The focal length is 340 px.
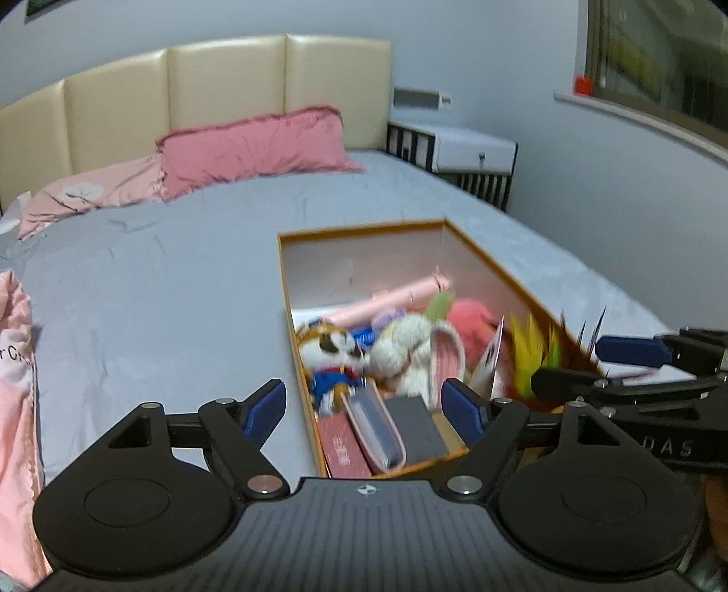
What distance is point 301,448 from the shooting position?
10.34 inches

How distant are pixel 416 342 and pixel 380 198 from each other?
59.5 centimetres

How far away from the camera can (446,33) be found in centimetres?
121.5

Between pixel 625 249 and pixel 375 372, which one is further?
pixel 625 249

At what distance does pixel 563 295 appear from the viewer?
477 millimetres

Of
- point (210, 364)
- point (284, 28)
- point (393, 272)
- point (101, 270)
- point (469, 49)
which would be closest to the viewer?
point (210, 364)

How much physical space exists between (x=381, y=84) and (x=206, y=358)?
1355mm

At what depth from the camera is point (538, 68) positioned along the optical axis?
3.823 feet

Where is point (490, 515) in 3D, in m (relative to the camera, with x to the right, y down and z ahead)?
(0.023, 0.039, 0.050)

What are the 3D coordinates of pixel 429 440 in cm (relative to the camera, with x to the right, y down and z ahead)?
(3.9, 8.8, 19.9)

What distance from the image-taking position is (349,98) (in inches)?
48.28

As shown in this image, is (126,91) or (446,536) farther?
(126,91)

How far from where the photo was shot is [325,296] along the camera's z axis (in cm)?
42.0

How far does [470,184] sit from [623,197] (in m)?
0.670

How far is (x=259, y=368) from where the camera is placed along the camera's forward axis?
1.095 feet

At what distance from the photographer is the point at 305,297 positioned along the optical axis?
41.4 centimetres

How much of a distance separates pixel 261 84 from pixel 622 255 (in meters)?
1.587
